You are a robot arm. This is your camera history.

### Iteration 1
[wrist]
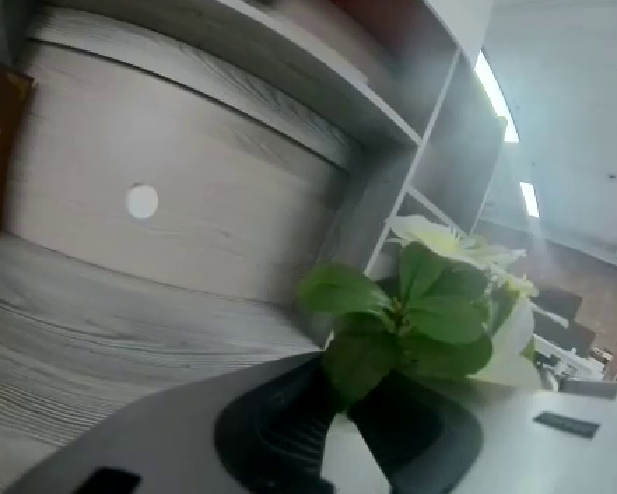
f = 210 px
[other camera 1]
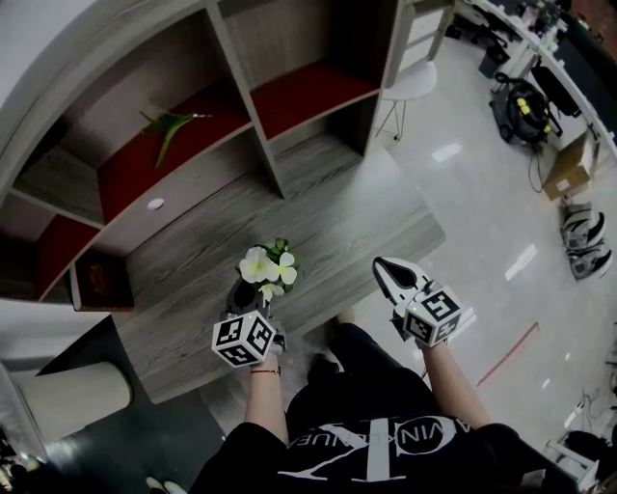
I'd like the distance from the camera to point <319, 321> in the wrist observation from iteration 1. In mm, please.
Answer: 331

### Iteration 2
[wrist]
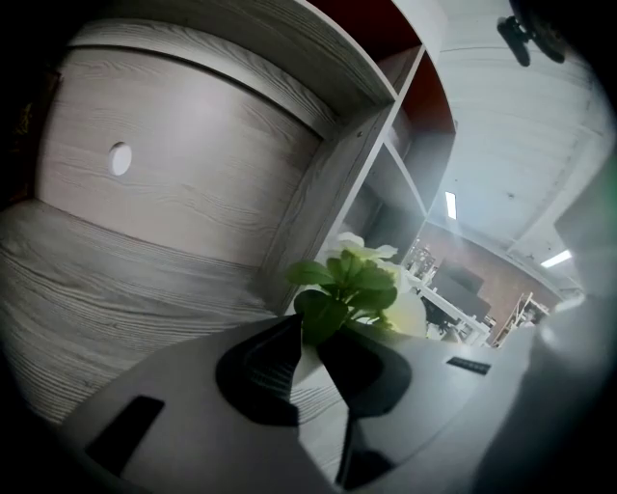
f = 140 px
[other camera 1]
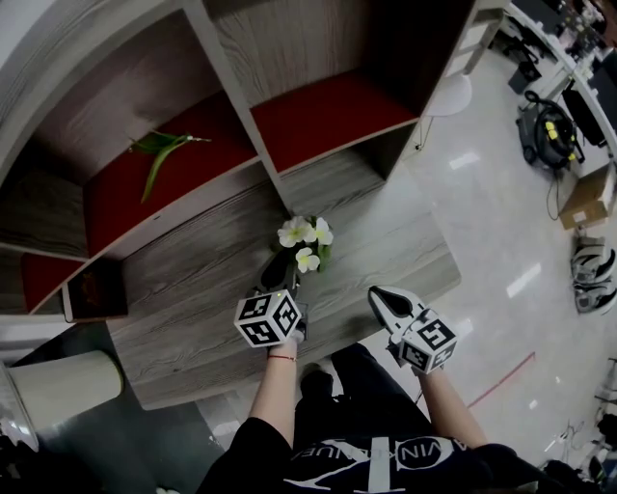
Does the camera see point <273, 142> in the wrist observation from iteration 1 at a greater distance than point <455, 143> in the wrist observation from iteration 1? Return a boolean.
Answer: False
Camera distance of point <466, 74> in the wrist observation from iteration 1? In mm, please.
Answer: 257
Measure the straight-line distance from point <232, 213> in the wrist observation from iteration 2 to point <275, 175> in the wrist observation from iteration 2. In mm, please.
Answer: 94
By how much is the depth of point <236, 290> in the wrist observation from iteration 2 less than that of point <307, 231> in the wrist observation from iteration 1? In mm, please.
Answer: 173
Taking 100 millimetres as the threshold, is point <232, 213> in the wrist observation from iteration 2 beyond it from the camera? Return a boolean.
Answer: True
